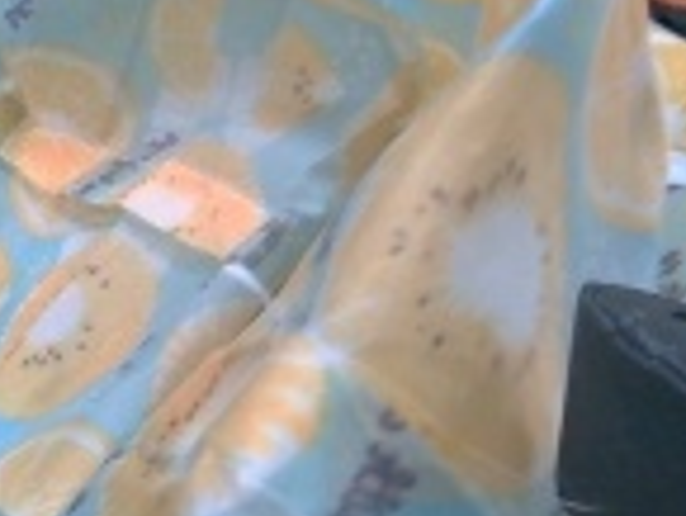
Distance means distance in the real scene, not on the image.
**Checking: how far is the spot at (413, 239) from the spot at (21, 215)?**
167 mm.

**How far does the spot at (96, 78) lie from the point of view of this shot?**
262 mm.

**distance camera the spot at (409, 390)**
109 mm.

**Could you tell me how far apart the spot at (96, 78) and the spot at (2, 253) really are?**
52 mm.

